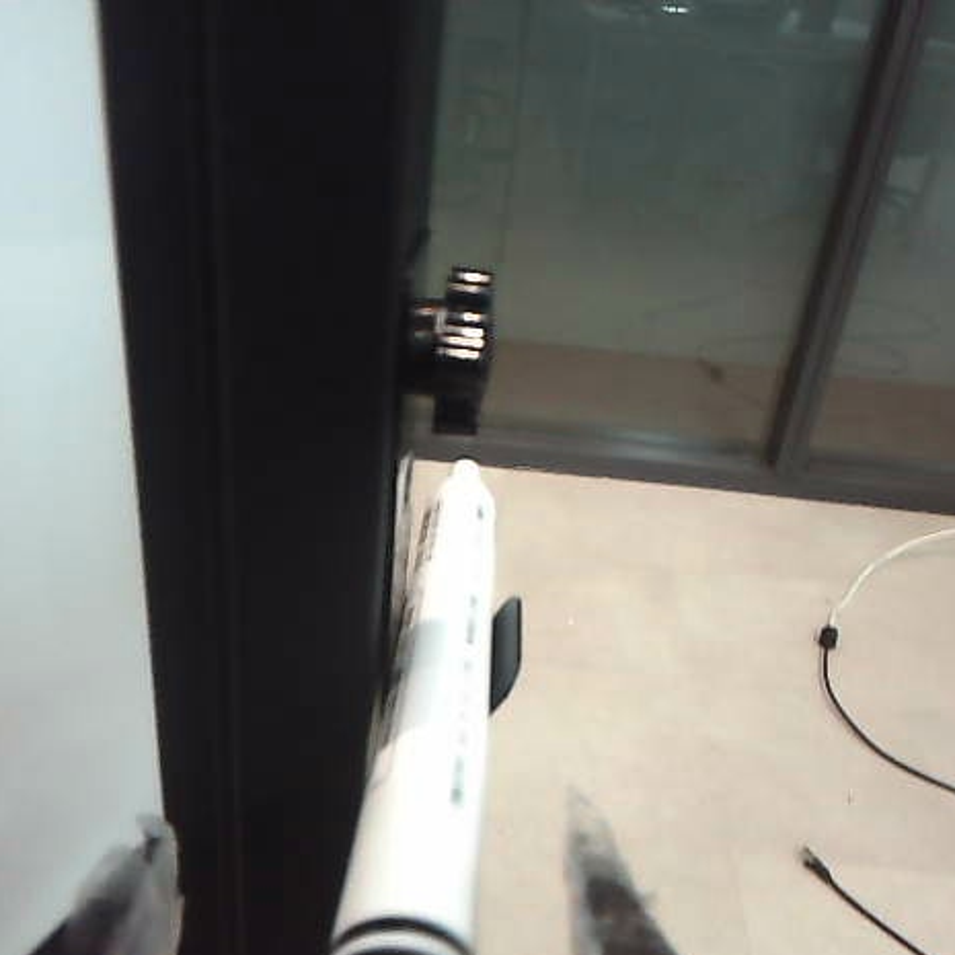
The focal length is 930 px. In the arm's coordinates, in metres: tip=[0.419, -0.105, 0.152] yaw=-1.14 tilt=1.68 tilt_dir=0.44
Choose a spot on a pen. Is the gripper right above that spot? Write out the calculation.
Pen: at (432, 719)
Going straight down, the gripper lands at: (369, 886)
Gap right in the image ≈ 0.006 m
Gap up in the image ≈ 0.027 m
Image right, in the arm's axes = (cos(yaw), sin(yaw)) = (cos(-1.14), sin(-1.14)) = (0.418, -0.909)
Image up, in the arm's axes = (-sin(yaw), cos(yaw)) = (0.909, 0.418)
Move = gap right × image right + gap up × image up = 0.006 × (0.418, -0.909) + 0.027 × (0.909, 0.418) = (0.027, 0.006) m
Goal = tip + move = (0.419, -0.105) + (0.027, 0.006) = (0.446, -0.099) m
Length of the move = √(0.027² + 0.006²) = 0.028 m
Lined up (within 0.02 m)? 0.028 ≥ 0.02, so no
